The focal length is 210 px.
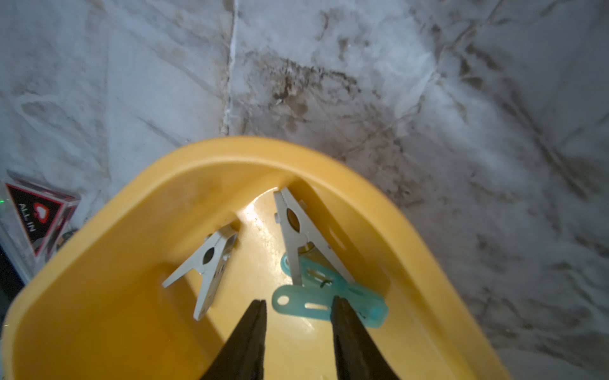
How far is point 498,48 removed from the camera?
0.288 feet

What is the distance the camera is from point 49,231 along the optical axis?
154mm

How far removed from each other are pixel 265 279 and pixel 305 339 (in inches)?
1.61

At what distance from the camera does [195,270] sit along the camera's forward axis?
0.127 metres

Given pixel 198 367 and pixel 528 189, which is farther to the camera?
pixel 198 367

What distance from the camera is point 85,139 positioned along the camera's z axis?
0.140 meters

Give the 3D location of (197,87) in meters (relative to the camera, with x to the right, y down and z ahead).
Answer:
(-0.057, -0.052, 0.118)

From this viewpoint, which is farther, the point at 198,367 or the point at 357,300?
the point at 198,367

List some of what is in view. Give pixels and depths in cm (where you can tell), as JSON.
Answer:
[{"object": "teal clothespin", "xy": [304, 305]}, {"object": "grey clothespin", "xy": [298, 237], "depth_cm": 11.0}]

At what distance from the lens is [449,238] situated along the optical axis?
0.337 feet

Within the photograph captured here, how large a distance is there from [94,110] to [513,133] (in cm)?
22.7

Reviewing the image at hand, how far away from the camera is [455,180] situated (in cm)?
9.8

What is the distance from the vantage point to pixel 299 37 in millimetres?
103

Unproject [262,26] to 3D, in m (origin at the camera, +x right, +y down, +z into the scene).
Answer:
(-0.019, -0.075, 0.106)

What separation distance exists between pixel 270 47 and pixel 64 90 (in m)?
0.142

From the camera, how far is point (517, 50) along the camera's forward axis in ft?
0.284

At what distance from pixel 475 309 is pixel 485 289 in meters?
0.011

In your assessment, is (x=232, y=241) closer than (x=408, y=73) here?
No
